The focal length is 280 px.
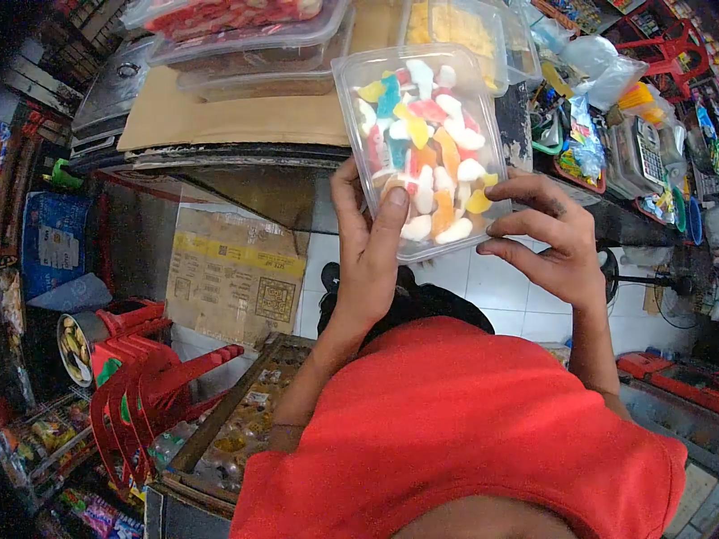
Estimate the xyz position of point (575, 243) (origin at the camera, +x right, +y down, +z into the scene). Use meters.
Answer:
(0.145, -0.018, 0.144)

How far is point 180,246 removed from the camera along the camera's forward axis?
1241 mm

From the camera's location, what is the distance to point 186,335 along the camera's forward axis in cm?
128.1

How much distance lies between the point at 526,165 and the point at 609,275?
5.909 feet

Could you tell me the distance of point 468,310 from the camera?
49.0 cm

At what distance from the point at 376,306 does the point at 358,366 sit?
0.057 metres

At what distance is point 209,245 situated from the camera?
1264 mm

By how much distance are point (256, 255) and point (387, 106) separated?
3.958ft

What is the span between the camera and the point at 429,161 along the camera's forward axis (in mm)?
202

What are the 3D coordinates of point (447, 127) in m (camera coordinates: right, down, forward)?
(0.069, -0.114, 0.192)

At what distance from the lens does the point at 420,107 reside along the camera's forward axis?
0.177 meters

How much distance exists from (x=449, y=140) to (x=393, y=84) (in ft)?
0.210

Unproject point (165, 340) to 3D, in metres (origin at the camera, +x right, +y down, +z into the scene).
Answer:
(-1.126, 0.397, 1.263)

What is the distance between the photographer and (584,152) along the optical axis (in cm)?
48.7

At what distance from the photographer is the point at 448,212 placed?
8.09 inches

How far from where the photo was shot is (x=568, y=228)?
14.7cm
